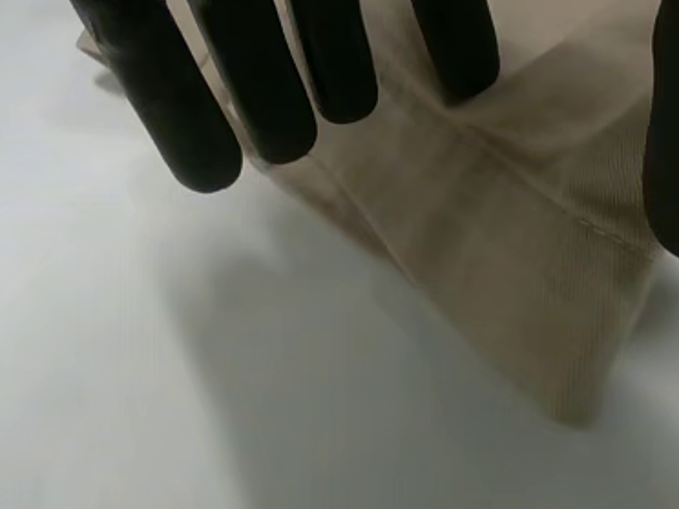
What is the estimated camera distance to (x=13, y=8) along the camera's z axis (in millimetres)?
568

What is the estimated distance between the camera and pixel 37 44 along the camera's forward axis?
0.515 meters

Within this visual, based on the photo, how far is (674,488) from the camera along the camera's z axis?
0.722ft

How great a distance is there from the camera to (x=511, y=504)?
233mm

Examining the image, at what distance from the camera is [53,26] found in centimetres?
52.6

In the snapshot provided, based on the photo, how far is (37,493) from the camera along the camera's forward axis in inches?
11.95
